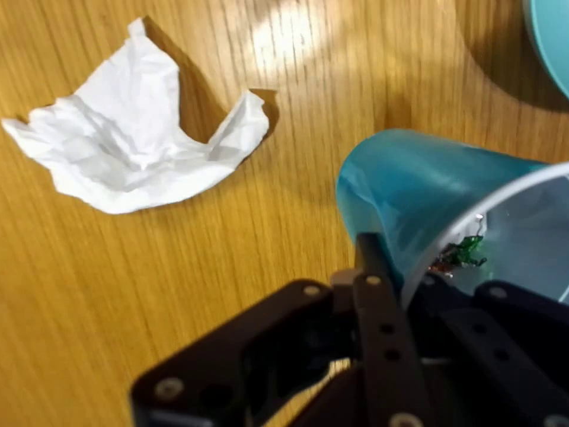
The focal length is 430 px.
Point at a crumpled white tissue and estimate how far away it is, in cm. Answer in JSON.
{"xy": [137, 142], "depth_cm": 33.9}
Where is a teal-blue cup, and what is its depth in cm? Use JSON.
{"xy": [421, 178], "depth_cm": 14.8}
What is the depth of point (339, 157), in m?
0.343
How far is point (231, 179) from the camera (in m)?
0.366
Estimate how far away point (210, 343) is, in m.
0.099
